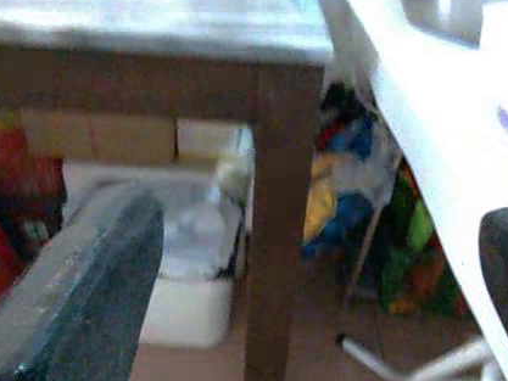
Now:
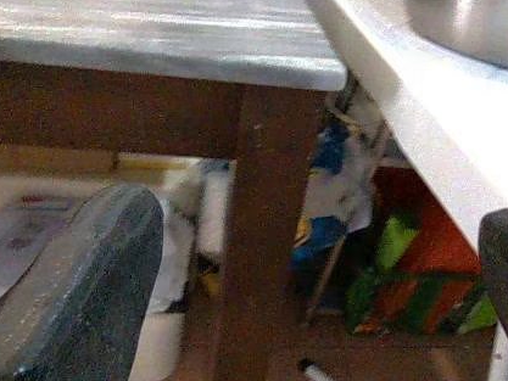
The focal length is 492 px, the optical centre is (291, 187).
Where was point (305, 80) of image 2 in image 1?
[302, 57]
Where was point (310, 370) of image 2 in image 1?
[346, 343]
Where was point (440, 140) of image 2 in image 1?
[399, 96]
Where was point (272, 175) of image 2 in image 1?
[285, 137]
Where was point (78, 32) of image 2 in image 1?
[139, 27]
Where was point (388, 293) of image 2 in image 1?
[419, 274]
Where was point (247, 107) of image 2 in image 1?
[262, 81]
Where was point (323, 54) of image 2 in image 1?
[319, 38]
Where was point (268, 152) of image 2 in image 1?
[281, 118]
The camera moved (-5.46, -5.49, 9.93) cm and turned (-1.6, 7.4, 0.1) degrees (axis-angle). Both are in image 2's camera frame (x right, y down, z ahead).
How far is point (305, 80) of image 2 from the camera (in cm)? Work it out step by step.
Same point in image 1: (302, 57)
Lens distortion: small
Corrected for the turn = (302, 57) rotated by (1.6, -7.4, -0.1) degrees = (238, 41)
Parallax in x = 238 − 305 = -67 px
Pixels from centre = 238 − 291 = -53 px
Depth = (focal length × move right − pixels from centre × move ahead) ÷ parallax = (492 × (-5.46) − (-53) × 9.93) ÷ (-67) = (-2686.32 − (-526.29)) ÷ (-67) = -2160.03 ÷ (-67) = 32.2 cm
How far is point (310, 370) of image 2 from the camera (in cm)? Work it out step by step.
Same point in image 1: (346, 343)
Lens distortion: small
Corrected for the turn = (346, 343) rotated by (1.6, -7.4, -0.1) degrees = (282, 327)
Parallax in y = 327 − 370 = -43 px
Pixels from centre = 327 − 187 = 140 px
Depth = (focal length × move down − pixels from centre × move ahead) ÷ parallax = (492 × (-5.49) − 140 × 9.93) ÷ (-43) = (-2701.08 − 1390.2) ÷ (-43) = -4091.28 ÷ (-43) = 95.1 cm
